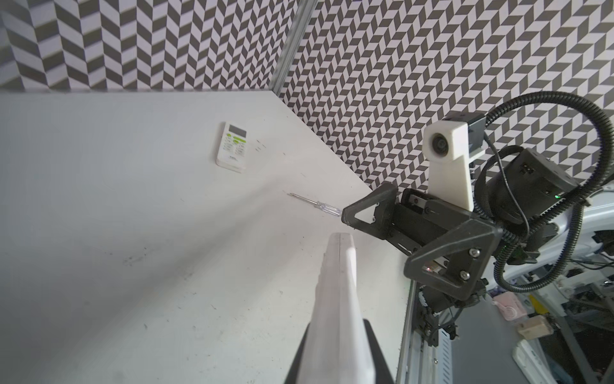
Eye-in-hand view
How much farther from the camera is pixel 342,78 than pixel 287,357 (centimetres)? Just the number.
41
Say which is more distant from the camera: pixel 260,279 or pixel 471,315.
pixel 471,315
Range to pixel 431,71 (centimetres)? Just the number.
61
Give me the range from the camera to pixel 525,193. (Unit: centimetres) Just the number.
22
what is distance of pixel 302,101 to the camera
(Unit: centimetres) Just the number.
79
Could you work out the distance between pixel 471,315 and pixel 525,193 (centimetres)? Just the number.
56
